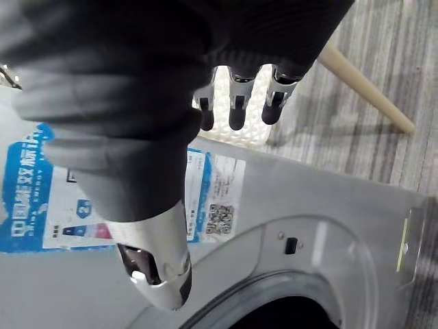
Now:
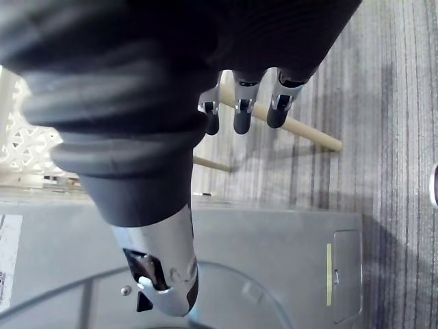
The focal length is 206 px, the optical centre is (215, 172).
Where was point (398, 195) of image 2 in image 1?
out of view
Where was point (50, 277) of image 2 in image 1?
[246, 217]
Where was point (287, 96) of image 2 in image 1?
on the gripper
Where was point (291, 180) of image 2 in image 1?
[348, 158]
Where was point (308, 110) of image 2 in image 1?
[378, 88]
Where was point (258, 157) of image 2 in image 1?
[310, 133]
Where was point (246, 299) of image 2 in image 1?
[349, 257]
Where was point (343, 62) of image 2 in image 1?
[426, 43]
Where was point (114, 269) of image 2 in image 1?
[280, 217]
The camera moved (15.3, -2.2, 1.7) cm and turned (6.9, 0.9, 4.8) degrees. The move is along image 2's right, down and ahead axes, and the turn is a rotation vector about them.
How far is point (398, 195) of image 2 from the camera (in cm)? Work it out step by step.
Match in image 1: out of view, so can't triangulate
Depth ~ 37.6 cm
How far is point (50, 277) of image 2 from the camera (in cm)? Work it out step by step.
Match in image 1: (246, 217)
Lens distortion: small
With the camera's turn undone = (246, 217) rotated by (-6.9, -0.9, -4.8) degrees = (249, 241)
Shift in x = 249 - 50 = 199 px
Pixels from centre = 249 - 215 = 34 px
Depth = (focal length * move right - pixels from centre * move ahead) / shift = (206 * 15.3 - 34 * 1.7) / 199 = (3151.8 - 57.8) / 199 = 3094 / 199 = 15.5 cm
